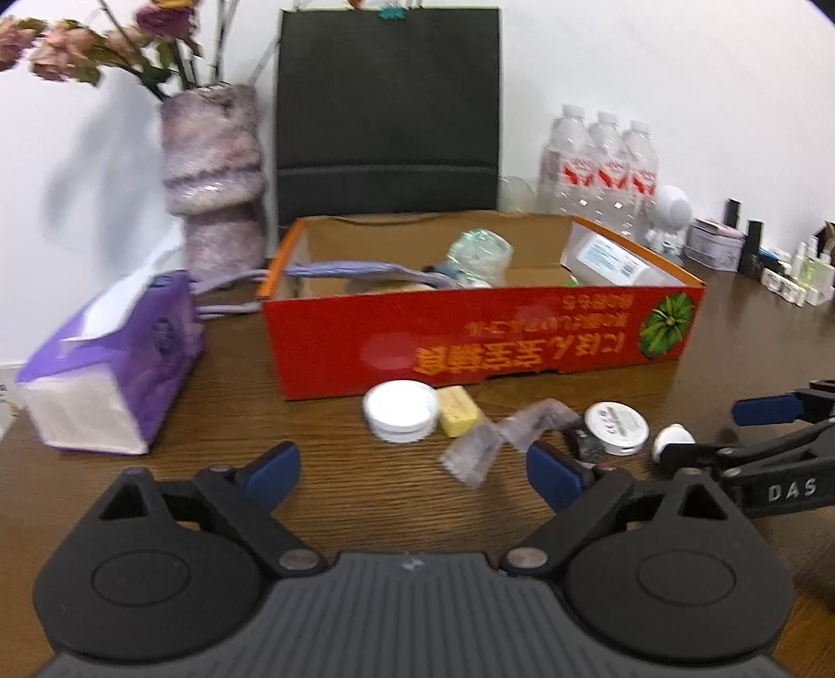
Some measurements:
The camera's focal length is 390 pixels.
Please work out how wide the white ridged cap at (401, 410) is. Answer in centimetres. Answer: It measures about 4 centimetres.
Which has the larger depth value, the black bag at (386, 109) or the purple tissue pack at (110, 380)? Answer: The farther one is the black bag.
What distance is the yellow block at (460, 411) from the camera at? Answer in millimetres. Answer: The camera is 217 millimetres from the yellow block at (460, 411).
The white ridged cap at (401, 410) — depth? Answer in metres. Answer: Looks like 0.21 metres.
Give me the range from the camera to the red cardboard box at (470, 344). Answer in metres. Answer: Somewhere near 0.24 metres.
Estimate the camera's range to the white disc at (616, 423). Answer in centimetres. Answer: The white disc at (616, 423) sits about 21 centimetres away.
